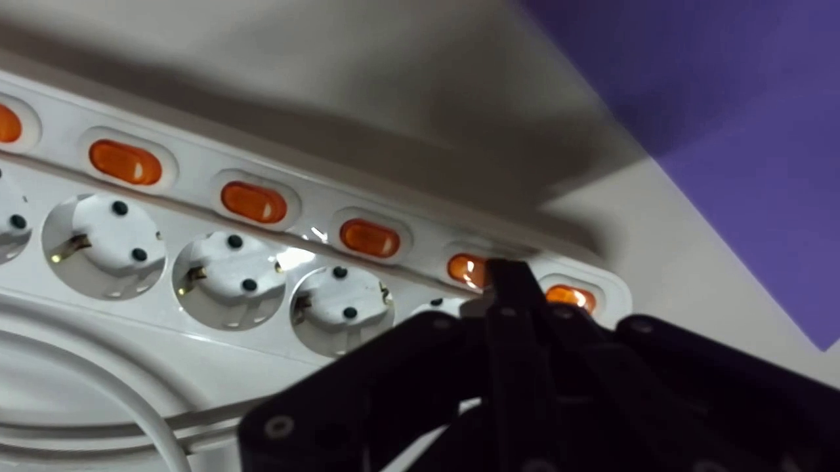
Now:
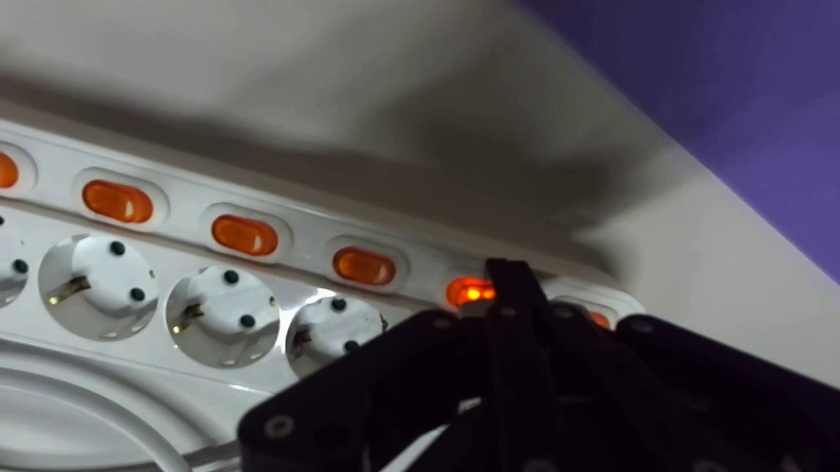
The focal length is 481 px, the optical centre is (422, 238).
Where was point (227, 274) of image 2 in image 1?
[231, 238]
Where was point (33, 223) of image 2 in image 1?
[36, 180]
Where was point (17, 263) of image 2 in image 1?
[14, 218]
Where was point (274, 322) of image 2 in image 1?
[277, 288]
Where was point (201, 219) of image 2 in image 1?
[210, 185]
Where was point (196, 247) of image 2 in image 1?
[205, 212]
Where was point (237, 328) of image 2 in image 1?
[239, 291]
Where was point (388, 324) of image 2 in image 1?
[389, 293]
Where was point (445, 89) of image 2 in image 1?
[453, 66]
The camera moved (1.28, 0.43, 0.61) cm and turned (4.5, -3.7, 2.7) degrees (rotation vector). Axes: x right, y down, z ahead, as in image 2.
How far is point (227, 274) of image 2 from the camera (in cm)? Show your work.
In image 1: (231, 238)
Lens distortion: small
Corrected for the turn = (231, 238) rotated by (-4.5, 3.7, -2.7) degrees = (267, 284)
Disparity in x = 267 - 227 = 40 px
Pixels from centre = 267 - 422 = -155 px
Depth = (focal length * move right - pixels from centre * move ahead) / disparity = (481 * 1.28 - (-155) * 0.61) / 40 = (615.68 - (-94.55)) / 40 = 710.23 / 40 = 17.8 cm
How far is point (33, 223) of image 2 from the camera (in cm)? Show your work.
In image 1: (36, 180)
Lens distortion: small
Corrected for the turn = (36, 180) rotated by (-4.5, 3.7, -2.7) degrees = (85, 236)
Disparity in x = 85 - 33 = 52 px
Pixels from centre = 85 - 422 = -337 px
Depth = (focal length * move right - pixels from centre * move ahead) / disparity = (481 * 1.28 - (-337) * 0.61) / 52 = (615.68 - (-205.57)) / 52 = 821.25 / 52 = 15.8 cm
